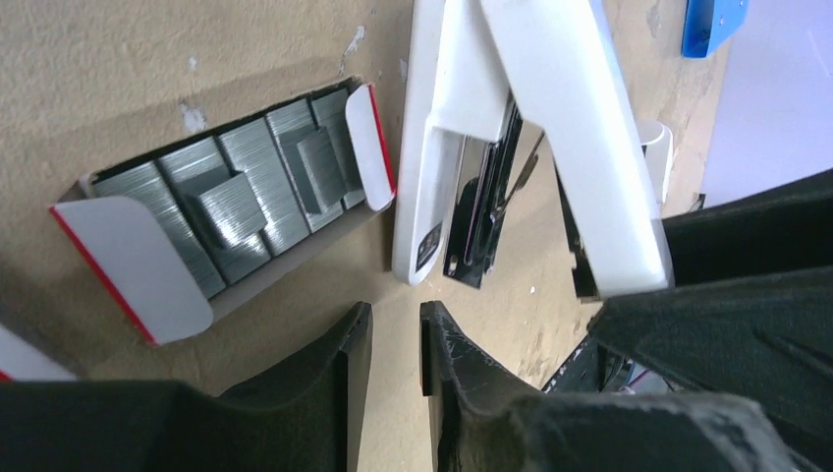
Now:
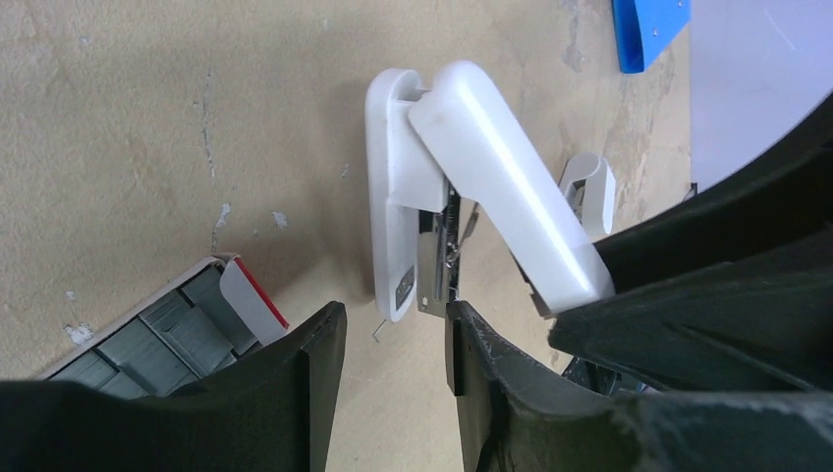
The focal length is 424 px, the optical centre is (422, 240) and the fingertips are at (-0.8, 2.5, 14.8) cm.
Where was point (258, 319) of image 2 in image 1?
[370, 169]
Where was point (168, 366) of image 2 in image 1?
[282, 190]
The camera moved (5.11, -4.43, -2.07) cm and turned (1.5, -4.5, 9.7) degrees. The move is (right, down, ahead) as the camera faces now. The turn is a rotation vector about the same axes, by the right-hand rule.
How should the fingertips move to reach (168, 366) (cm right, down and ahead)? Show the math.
In image 1: (282, 190)
Lens distortion: small
Corrected for the turn = (282, 190) rotated by (-1.5, 4.5, -9.7) degrees = (313, 223)
Parallax in x = 313 - 168 = 145 px
Pixels from centre = 313 - 422 = -109 px
Depth = (focal length * move right - pixels from centre * move ahead) / parallax = (424 * 5.11 - (-109) * (-2.07)) / 145 = (2166.64 - 225.63) / 145 = 1941.01 / 145 = 13.4 cm
Right of the camera = (x - centre x) * depth / focal length = (168 - 422) * 13.4 / 424 = -8.0 cm
Down from the camera = (y - centre y) * depth / focal length = (366 - 240) * 13.4 / 424 = 4.0 cm
Offset = (right, down, depth) - fingertips = (-8.0, 4.0, 13.4) - (-0.8, 2.5, 14.8) = (-7.2, 1.5, -1.4) cm
Between the fingers? no
